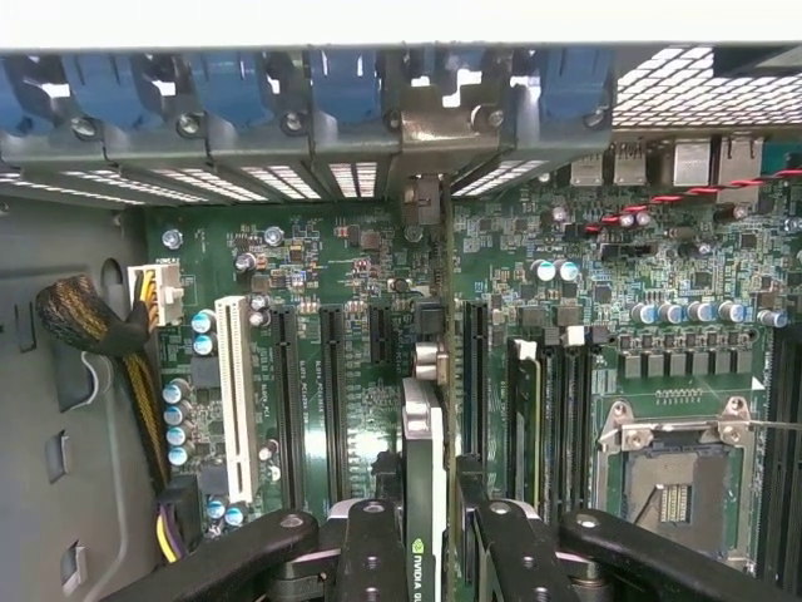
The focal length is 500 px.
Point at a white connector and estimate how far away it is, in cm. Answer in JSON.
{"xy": [168, 272], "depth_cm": 19.3}
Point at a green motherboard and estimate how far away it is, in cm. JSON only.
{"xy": [578, 351], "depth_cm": 21.0}
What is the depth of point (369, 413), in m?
0.218
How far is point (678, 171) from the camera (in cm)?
18.5
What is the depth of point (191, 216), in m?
0.205
